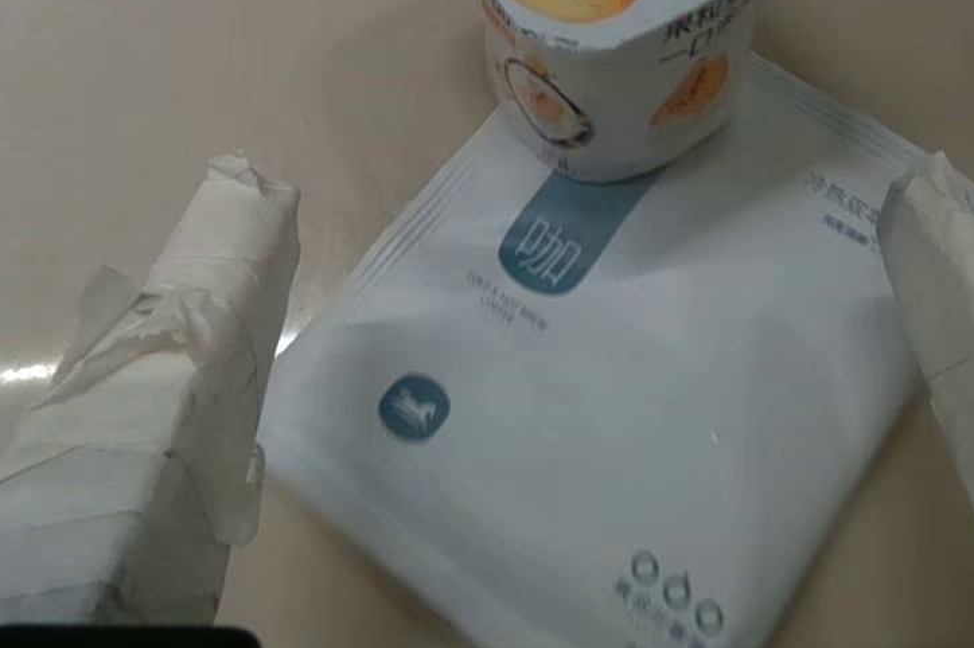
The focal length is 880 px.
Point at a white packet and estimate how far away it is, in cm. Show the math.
Position in the image: (589, 390)
Endpoints: (455, 621), (773, 67)
Apparent size = sqrt((773 - 455)**2 + (621 - 67)**2) = 639 px
Actual size ~ 11.4 cm
Depth = focal length * actual size / apparent size = 880 * 11.4 / 639 = 15.7 cm
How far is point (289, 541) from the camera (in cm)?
14.5
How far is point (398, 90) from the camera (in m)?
0.172
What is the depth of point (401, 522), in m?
0.140
